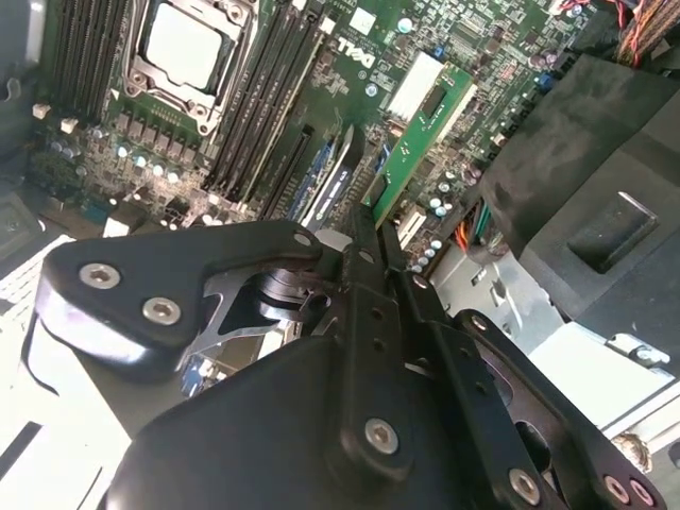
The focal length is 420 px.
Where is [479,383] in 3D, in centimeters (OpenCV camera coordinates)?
(2.9, 2.7, 8.7)

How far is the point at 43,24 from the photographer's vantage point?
0.28 m

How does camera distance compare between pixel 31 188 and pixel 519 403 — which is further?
pixel 31 188

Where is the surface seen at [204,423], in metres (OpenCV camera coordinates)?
(-0.020, 0.025, 0.061)

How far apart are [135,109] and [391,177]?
0.23 meters

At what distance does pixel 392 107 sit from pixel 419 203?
0.08 m

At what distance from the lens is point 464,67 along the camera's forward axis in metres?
0.27

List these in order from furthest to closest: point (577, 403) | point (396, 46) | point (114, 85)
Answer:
point (114, 85), point (396, 46), point (577, 403)

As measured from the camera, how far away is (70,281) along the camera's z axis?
0.07 m

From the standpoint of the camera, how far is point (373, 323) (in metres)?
0.09

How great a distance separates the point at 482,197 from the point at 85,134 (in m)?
0.29

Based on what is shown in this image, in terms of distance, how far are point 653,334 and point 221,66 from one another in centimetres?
28.9

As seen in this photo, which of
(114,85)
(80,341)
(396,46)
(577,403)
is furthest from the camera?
(114,85)

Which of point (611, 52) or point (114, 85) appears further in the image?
point (114, 85)

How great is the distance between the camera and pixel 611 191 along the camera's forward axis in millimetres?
179

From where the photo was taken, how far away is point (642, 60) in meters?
0.20

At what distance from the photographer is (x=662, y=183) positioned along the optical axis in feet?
0.54

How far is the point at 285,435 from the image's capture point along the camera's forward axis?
2.57 inches

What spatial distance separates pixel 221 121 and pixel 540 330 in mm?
246

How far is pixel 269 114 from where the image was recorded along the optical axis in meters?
0.29

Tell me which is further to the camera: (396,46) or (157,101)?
(157,101)

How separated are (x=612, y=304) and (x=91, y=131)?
0.35 m

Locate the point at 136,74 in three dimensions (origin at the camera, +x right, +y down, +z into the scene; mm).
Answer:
(-138, -121, 285)
